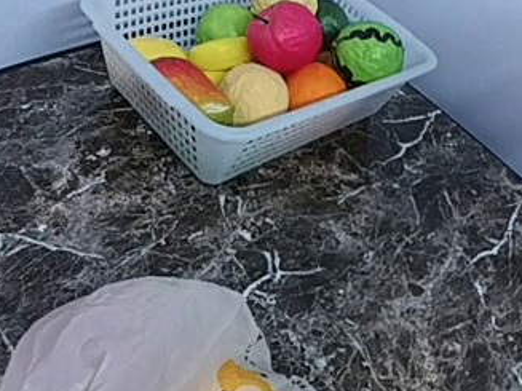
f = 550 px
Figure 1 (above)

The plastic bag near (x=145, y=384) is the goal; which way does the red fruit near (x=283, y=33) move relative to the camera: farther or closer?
closer

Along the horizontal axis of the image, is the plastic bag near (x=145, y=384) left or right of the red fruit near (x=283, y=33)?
left

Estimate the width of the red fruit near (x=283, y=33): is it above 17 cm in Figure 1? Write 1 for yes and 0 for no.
0

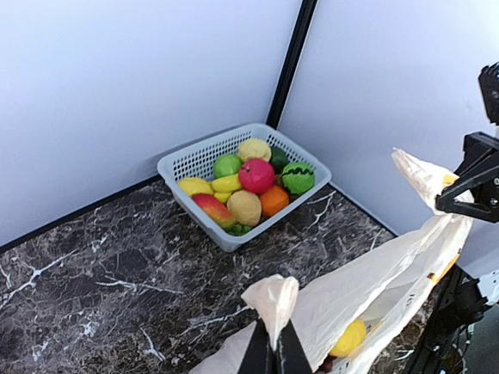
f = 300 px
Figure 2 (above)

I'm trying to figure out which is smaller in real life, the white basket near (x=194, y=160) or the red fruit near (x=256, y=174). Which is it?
red fruit

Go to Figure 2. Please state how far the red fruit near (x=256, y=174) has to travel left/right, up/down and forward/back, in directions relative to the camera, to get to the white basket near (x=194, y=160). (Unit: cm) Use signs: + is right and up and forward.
(-15, +3, +6)

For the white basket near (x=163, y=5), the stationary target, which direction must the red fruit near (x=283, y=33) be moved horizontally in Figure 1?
left

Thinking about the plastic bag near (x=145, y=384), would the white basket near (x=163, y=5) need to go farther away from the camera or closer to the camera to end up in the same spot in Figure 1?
closer

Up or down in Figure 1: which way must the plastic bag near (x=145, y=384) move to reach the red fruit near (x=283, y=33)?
up

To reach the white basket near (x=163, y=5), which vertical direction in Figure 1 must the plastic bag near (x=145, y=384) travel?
up

